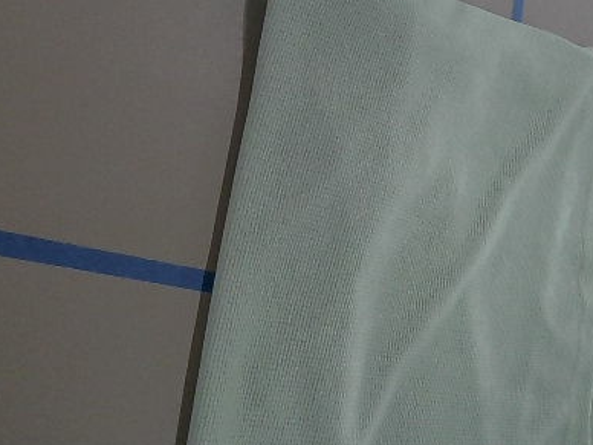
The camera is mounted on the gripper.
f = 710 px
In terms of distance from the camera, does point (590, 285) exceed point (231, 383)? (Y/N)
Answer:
Y
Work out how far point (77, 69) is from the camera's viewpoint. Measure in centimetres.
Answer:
about 31.0 cm
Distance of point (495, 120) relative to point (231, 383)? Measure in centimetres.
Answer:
about 24.1 cm
